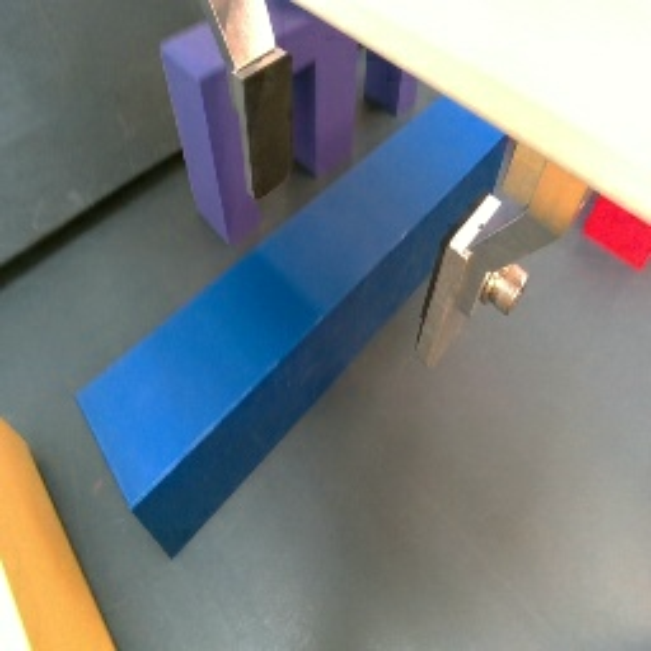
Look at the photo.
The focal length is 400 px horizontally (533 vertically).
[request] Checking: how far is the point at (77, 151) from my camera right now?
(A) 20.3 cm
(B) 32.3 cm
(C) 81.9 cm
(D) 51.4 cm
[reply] A
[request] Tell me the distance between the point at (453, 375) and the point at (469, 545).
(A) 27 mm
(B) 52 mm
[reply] B
